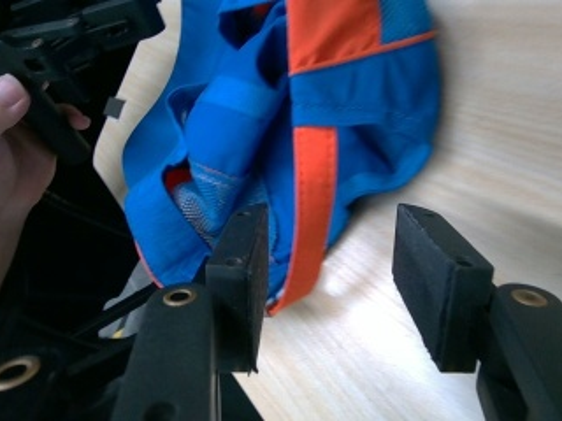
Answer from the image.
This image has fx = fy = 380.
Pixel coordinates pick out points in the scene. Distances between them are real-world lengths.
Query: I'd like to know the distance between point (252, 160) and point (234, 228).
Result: Around 9.6 centimetres.
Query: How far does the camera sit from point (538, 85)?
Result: Around 12.0 centimetres.
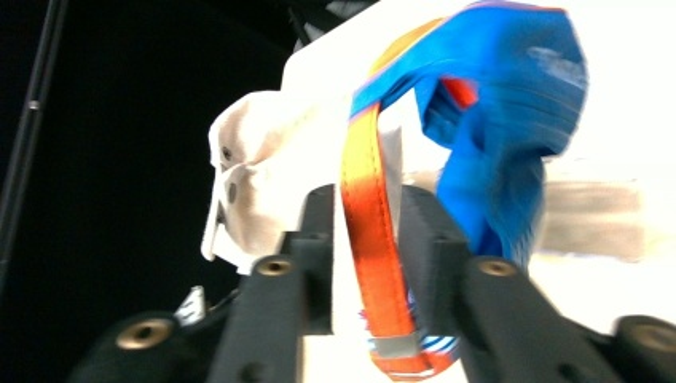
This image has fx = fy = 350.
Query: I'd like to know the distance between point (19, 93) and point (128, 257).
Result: Around 52.1 centimetres.
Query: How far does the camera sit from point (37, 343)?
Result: Around 91.9 centimetres.
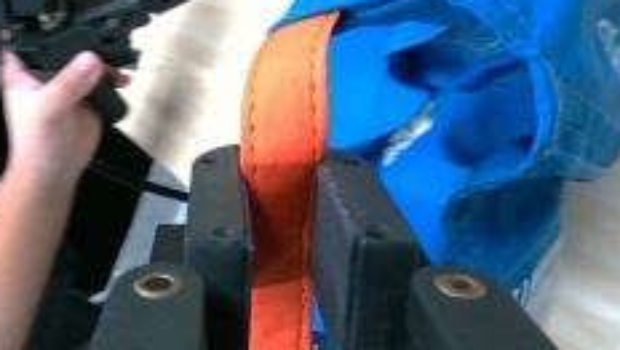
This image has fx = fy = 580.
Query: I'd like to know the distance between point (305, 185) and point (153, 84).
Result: Around 43.8 centimetres.
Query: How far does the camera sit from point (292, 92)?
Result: Around 10.0 centimetres.
